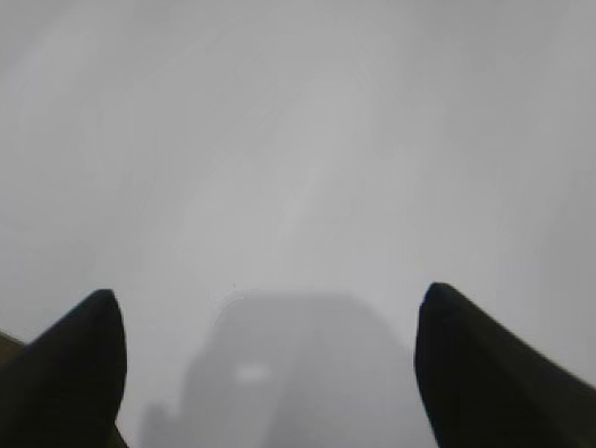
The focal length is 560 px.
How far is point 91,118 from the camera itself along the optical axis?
0.34 m

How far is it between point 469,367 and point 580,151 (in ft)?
0.93

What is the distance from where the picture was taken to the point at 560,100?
1.150 ft

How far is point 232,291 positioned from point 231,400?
0.05 m

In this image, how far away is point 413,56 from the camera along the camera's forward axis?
36.5cm

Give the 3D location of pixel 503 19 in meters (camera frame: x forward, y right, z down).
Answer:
(0.382, 0.139, -0.138)

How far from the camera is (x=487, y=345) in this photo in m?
0.09

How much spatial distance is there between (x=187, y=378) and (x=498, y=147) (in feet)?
0.72

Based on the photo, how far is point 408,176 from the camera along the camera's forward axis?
323 mm

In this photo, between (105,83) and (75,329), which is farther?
(105,83)

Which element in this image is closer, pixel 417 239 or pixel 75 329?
pixel 75 329

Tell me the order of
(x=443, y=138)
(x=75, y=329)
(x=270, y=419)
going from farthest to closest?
1. (x=443, y=138)
2. (x=270, y=419)
3. (x=75, y=329)

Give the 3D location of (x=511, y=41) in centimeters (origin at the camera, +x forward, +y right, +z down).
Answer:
(37.2, 14.0, -12.0)

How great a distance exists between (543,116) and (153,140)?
236 millimetres

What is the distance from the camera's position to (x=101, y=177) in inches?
12.49

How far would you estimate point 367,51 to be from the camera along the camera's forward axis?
1.201 feet

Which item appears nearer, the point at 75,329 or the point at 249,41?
the point at 75,329

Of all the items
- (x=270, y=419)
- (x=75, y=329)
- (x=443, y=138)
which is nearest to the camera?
(x=75, y=329)

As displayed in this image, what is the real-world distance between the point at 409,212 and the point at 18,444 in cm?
26.0

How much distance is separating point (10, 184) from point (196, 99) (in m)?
0.12

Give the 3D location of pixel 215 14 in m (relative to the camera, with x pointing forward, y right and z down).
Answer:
(0.379, -0.057, -0.144)

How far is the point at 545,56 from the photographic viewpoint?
0.37 metres

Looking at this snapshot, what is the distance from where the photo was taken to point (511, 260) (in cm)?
30.0
